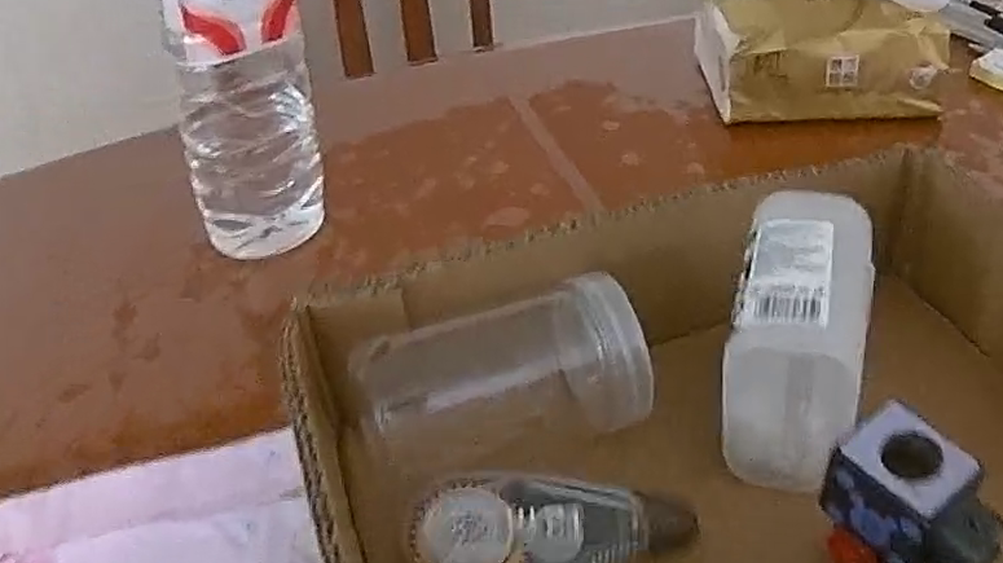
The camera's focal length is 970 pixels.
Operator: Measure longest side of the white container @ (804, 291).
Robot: around 9.9 cm
